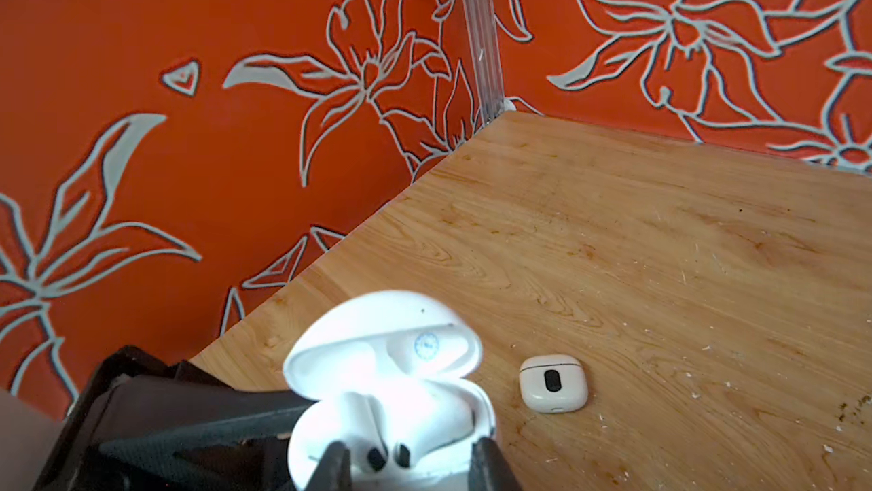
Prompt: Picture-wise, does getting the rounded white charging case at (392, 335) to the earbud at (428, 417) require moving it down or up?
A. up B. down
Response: B.

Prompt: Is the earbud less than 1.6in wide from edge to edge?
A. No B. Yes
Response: B.

